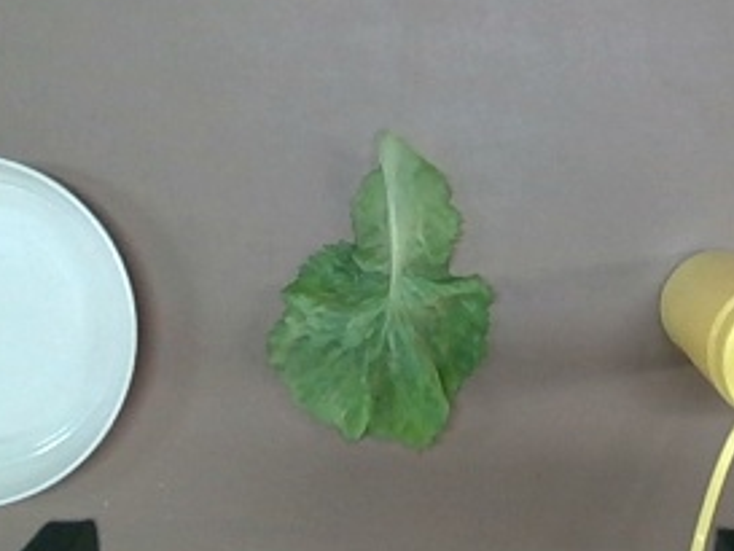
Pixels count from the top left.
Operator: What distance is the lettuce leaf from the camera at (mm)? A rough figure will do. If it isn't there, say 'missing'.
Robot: 586
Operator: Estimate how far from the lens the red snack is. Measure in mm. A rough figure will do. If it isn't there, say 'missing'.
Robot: missing
